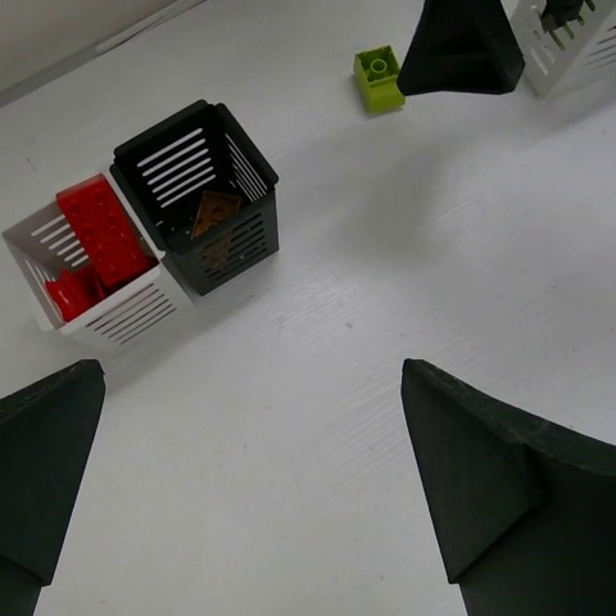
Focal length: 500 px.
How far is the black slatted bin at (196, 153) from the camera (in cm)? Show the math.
Actual span ≈ 12.3 cm
Edge pixels: (161, 123), (251, 265)
Span in pixels = √((251 − 161)² + (265 − 123)²) = 168 px
Depth = focal length × actual span / span in pixels = 500 × 12.3 / 168 = 36.6 cm
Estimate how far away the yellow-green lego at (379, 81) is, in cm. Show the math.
Actual span ≈ 5.2 cm
Edge pixels: (372, 50), (387, 111)
Span in pixels = √((387 − 372)² + (111 − 50)²) = 63 px
Depth = focal length × actual span / span in pixels = 500 × 5.2 / 63 = 41.3 cm
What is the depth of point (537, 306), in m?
0.39
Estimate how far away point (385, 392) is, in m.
0.38
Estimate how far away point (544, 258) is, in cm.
39.8
